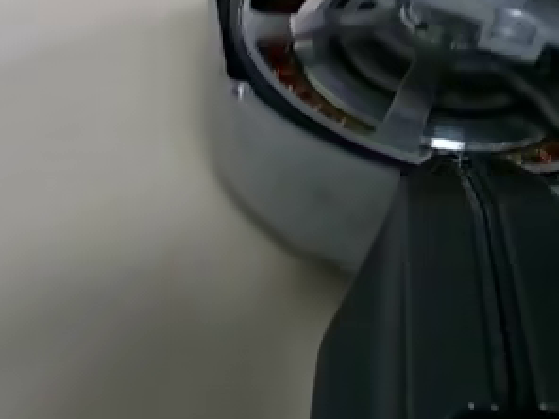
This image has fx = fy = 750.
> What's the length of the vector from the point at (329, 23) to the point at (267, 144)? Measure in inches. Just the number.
1.1
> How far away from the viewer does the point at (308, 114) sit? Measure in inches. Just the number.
4.7
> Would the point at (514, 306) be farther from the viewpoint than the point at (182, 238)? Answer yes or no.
No.
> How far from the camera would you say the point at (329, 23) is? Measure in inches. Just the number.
5.3
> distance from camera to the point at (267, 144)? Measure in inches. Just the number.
4.9
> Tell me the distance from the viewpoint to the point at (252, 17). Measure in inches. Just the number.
5.3
